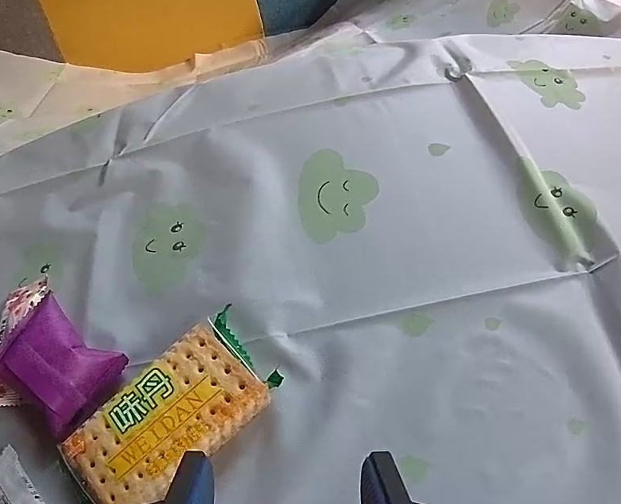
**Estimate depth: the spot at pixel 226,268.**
25.3 centimeters

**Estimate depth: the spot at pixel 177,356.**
20.5 centimeters

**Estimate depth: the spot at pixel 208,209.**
28.2 centimeters

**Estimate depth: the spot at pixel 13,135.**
51.0 centimeters

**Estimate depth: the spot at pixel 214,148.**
31.6 centimeters

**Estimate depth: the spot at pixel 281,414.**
19.8 centimeters

